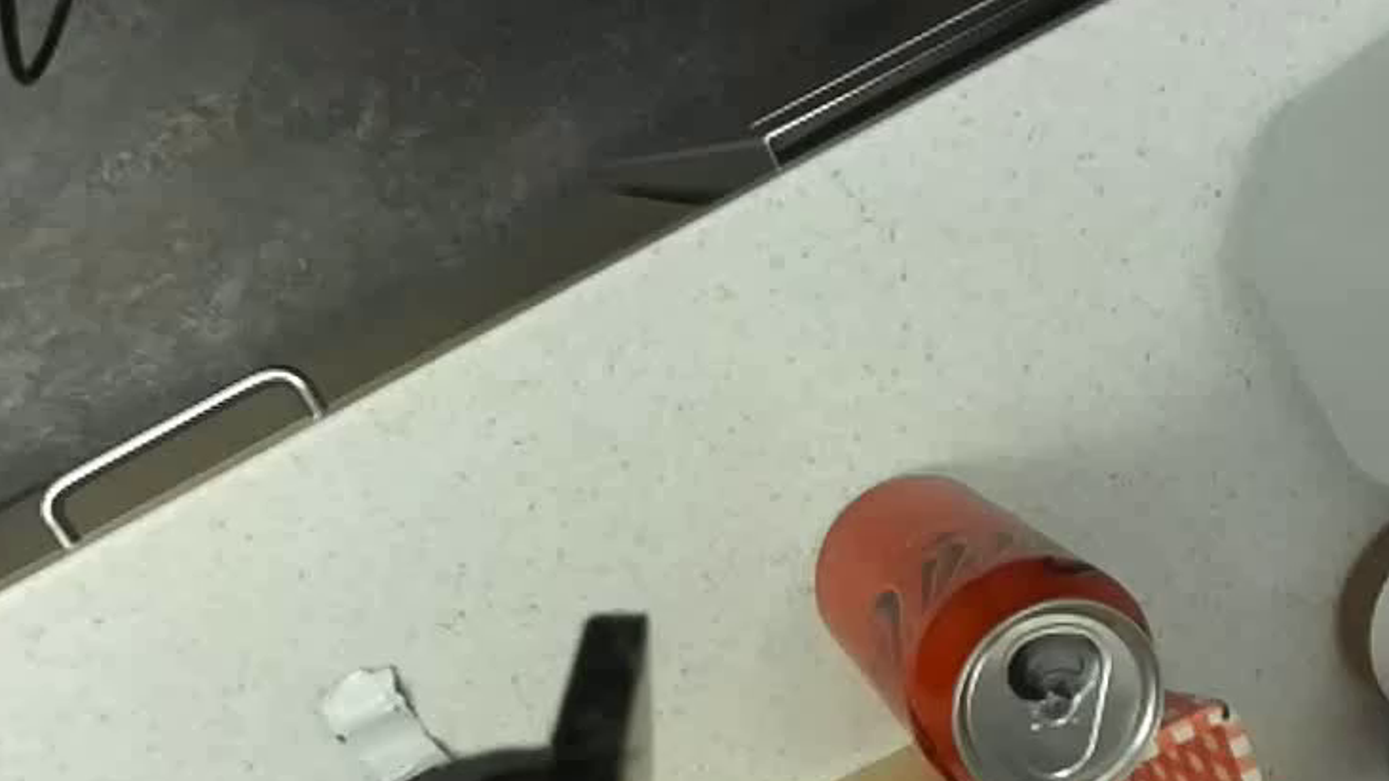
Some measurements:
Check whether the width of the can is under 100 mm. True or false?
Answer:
true
